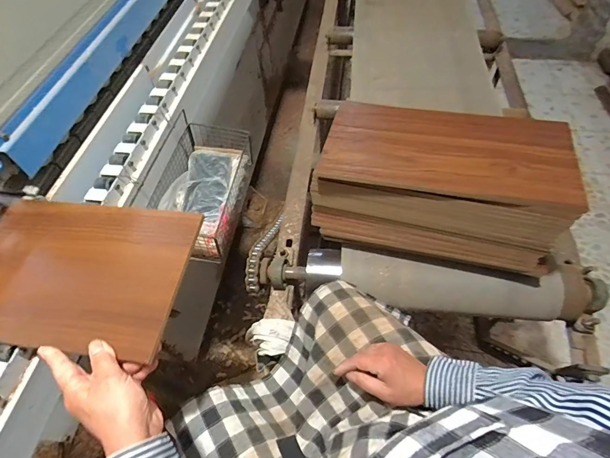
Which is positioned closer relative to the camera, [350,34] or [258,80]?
[350,34]

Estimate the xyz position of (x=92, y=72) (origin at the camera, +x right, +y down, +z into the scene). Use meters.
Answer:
(-0.400, -0.294, 0.655)

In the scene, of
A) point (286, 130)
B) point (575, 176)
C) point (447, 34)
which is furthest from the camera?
point (286, 130)

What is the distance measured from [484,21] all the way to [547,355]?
1327mm

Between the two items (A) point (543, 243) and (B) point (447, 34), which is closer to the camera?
(A) point (543, 243)

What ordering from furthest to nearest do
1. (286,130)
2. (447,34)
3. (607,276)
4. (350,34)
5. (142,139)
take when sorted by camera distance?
(286,130) > (607,276) > (350,34) > (447,34) > (142,139)

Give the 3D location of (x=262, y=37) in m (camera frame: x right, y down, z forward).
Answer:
(-0.192, -0.868, 1.580)

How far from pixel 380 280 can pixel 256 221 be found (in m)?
1.023

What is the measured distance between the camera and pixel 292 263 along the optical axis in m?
0.779

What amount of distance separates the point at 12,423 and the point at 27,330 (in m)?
0.138

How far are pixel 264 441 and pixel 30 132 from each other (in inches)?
26.48

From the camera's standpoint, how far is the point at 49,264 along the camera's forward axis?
1.437 feet

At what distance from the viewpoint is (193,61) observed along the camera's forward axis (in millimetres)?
750

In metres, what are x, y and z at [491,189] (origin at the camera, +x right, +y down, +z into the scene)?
(0.278, -0.058, 0.520)

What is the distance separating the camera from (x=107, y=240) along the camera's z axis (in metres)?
0.455

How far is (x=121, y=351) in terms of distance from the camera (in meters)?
0.371

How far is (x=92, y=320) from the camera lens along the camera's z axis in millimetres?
394

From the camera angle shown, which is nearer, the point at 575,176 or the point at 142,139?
the point at 575,176

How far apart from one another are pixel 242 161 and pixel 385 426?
1.718 ft

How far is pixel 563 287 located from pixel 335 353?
43.4cm

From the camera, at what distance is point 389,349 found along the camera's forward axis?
1.626 feet

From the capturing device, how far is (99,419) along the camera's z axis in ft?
1.031

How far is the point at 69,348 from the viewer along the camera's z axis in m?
0.375
